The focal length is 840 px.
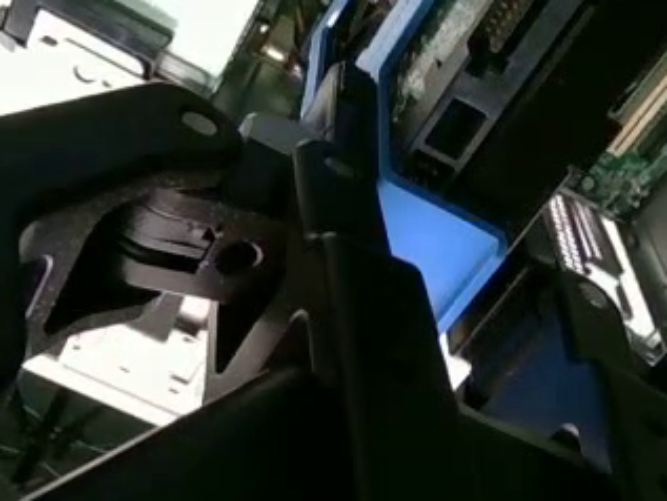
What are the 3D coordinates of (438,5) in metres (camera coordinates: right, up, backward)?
(0.019, 0.043, -0.144)

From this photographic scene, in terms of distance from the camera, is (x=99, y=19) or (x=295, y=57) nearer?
(x=99, y=19)

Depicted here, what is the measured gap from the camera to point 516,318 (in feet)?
0.429

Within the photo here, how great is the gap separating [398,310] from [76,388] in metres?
0.600

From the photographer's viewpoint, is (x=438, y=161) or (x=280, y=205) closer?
(x=280, y=205)

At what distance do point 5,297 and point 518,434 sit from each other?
0.055m

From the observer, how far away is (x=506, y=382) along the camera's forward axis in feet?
0.414

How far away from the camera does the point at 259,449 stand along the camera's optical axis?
0.252ft

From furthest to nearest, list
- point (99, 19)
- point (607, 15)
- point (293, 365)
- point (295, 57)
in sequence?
1. point (295, 57)
2. point (99, 19)
3. point (607, 15)
4. point (293, 365)

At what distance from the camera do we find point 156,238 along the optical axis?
10.6cm

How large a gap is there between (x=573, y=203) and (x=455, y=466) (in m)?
0.422

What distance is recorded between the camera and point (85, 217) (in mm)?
92

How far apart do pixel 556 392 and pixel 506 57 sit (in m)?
0.051

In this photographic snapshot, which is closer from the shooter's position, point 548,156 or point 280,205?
point 280,205

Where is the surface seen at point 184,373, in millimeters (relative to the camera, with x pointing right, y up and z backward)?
(-107, -88, -607)

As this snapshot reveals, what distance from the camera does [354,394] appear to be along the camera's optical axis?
79 mm

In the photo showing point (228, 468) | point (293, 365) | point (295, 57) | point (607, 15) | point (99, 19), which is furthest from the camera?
point (295, 57)

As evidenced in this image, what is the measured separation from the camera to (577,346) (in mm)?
112

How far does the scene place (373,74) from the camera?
0.154 metres

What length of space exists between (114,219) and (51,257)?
0.50 inches

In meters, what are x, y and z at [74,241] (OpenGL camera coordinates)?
(-0.029, 0.001, -0.094)

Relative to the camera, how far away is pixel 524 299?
0.432 feet
